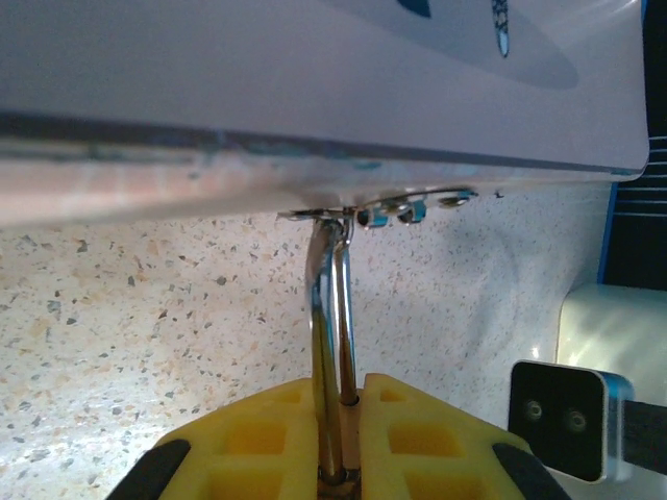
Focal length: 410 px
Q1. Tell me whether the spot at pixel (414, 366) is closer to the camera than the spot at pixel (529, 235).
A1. Yes

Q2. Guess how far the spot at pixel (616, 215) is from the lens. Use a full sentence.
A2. From where the picture was taken, the spot at pixel (616, 215) is about 23.1 inches away.

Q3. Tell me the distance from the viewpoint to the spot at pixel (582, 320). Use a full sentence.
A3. Along the camera's viewing axis, the spot at pixel (582, 320) is 16.4 inches out.

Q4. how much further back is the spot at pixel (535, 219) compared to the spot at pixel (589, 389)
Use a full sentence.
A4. Depth-wise, the spot at pixel (535, 219) exceeds the spot at pixel (589, 389) by 7.6 inches.

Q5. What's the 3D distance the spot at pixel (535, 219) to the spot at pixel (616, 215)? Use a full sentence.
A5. The segment joining the spot at pixel (535, 219) and the spot at pixel (616, 215) has a length of 13.2 inches.

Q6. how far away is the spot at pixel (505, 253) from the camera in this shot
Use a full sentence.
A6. The camera sees the spot at pixel (505, 253) at a depth of 12.4 inches.

